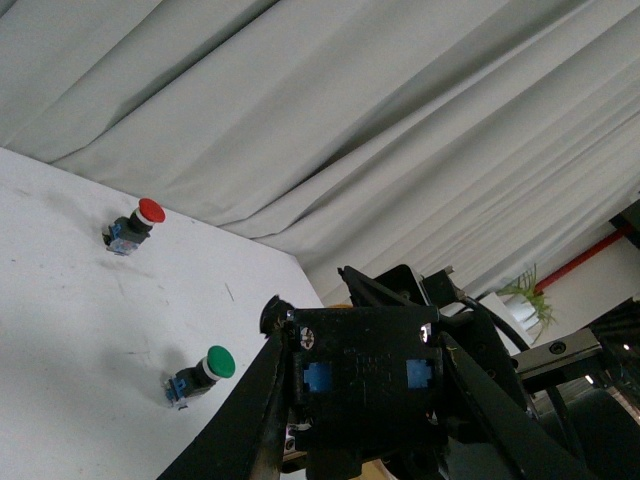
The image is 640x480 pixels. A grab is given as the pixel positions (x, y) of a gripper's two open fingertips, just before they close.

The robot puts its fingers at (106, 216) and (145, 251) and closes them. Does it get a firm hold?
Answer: No

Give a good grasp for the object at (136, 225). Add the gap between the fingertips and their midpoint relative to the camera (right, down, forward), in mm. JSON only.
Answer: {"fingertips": [[119, 206], [155, 239]], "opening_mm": 59, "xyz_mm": [-232, -29, 505]}

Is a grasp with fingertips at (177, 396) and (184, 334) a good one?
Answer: No

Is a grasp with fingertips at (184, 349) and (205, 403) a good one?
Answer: Yes

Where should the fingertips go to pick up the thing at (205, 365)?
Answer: [[187, 352], [217, 398]]

